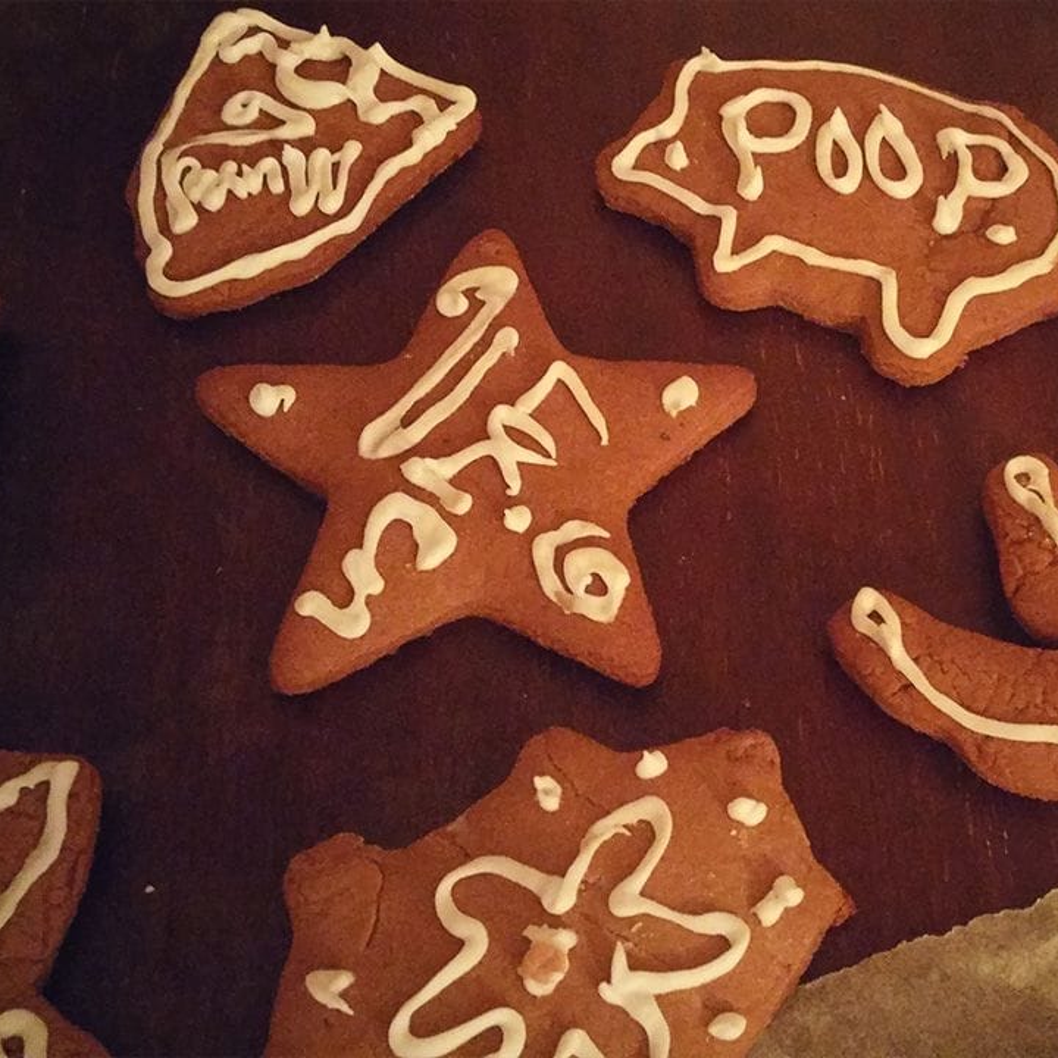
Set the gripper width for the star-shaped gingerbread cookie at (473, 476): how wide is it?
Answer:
2.6 inches
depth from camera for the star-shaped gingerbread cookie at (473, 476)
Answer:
11.0 inches
